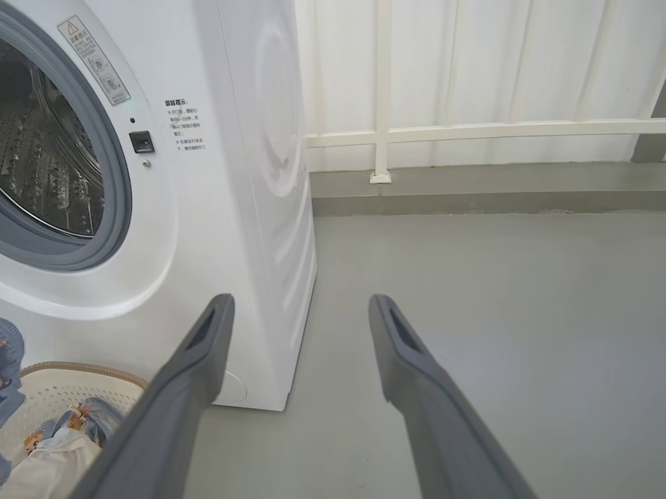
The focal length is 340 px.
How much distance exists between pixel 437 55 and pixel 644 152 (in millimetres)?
821

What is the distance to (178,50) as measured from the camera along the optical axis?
0.27 metres

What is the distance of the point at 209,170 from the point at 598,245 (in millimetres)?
990

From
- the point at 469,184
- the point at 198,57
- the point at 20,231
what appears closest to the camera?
the point at 198,57

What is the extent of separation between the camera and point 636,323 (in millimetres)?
698

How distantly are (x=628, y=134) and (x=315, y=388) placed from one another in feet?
4.37

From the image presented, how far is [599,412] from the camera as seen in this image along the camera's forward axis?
0.55m

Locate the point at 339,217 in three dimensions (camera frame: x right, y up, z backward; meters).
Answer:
(0.021, 0.105, -1.150)

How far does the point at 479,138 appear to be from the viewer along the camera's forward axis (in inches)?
48.32

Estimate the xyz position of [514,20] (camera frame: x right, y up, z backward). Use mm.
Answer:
(505, 639, -980)

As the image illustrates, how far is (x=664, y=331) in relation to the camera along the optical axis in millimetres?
675

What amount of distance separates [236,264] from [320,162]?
3.142ft

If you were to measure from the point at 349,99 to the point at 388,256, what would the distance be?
53.2cm

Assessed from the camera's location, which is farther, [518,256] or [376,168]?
[376,168]

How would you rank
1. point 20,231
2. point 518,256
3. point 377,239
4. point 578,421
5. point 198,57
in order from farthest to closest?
1. point 377,239
2. point 518,256
3. point 578,421
4. point 20,231
5. point 198,57

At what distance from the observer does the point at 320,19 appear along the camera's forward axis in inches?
38.51

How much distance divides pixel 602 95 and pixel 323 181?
2.880 feet

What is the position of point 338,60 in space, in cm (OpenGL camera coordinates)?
(1.8, 57.7, -103.6)

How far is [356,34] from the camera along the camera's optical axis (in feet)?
3.27

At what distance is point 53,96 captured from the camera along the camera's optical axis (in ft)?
2.09

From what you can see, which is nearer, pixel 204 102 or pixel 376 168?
pixel 204 102

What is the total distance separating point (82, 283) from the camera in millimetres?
454

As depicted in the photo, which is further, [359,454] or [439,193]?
[439,193]
